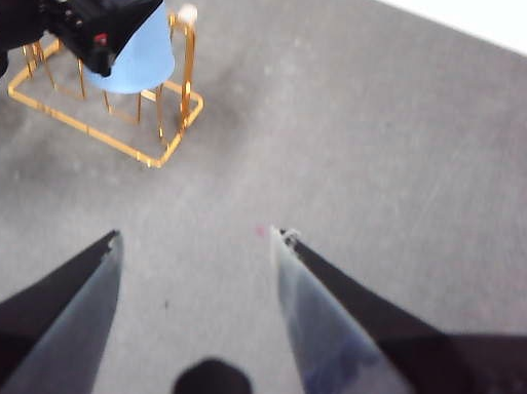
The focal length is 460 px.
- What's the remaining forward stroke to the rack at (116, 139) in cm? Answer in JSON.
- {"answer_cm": 41.8}
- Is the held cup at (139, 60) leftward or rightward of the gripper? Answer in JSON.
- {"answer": "left"}
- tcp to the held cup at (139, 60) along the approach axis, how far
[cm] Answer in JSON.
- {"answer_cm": 29.2}
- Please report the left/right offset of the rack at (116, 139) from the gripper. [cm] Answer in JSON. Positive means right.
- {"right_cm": -10.9}
